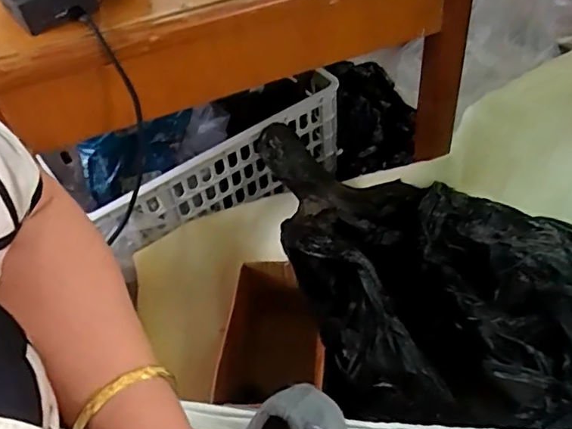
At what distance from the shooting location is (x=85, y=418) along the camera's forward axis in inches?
11.83

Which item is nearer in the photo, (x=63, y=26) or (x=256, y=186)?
(x=63, y=26)

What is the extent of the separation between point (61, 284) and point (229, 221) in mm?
633

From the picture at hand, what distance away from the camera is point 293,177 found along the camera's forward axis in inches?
34.98

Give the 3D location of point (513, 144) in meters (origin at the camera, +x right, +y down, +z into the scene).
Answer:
(0.466, -0.143, 1.093)

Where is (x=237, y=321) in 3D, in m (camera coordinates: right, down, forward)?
(-0.075, 0.169, 0.872)

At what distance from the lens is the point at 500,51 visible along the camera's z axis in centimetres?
118.2

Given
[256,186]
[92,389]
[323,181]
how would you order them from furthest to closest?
1. [256,186]
2. [323,181]
3. [92,389]

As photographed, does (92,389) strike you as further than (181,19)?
No

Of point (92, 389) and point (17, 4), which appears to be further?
point (17, 4)

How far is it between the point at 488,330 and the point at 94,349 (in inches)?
18.71

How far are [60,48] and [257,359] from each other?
1.815 ft

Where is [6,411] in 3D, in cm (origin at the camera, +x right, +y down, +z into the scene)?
(-10.1, 7.1, 20.6)

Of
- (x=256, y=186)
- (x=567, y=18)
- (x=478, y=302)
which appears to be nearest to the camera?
(x=478, y=302)

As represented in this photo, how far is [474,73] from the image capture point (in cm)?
121.8

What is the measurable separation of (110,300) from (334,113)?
718mm

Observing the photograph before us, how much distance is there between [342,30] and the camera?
24.16 inches

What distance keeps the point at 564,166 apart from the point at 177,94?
83.4 cm

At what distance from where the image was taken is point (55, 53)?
52.6 centimetres

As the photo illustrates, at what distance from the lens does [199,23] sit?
543 millimetres

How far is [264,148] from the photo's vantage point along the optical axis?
34.76 inches

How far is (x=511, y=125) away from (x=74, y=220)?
977 millimetres

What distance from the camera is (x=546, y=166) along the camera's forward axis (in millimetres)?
1087
